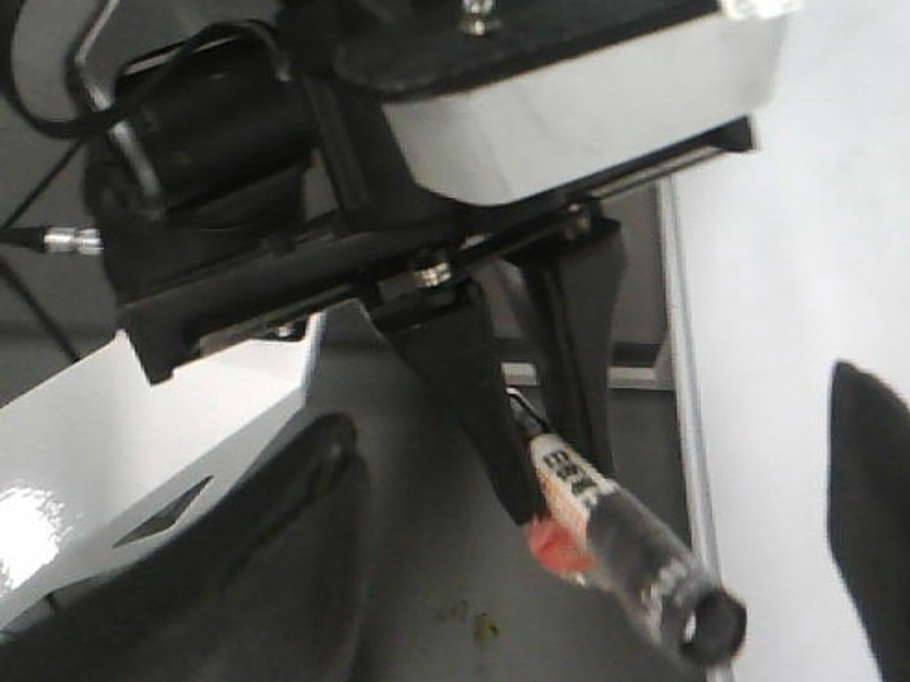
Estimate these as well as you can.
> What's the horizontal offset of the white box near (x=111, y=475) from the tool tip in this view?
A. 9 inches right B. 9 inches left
B
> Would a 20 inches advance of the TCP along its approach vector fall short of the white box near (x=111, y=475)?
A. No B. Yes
A
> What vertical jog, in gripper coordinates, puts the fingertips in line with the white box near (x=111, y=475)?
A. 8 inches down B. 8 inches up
A
